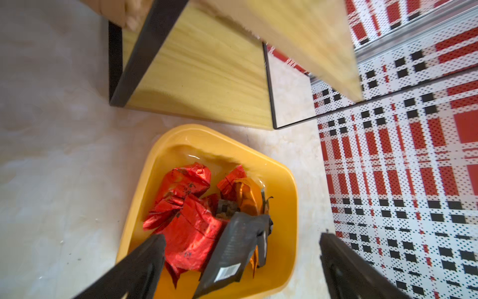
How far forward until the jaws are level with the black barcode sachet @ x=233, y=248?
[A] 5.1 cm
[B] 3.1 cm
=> [A]
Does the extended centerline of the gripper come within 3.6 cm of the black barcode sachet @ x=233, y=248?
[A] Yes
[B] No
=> [B]
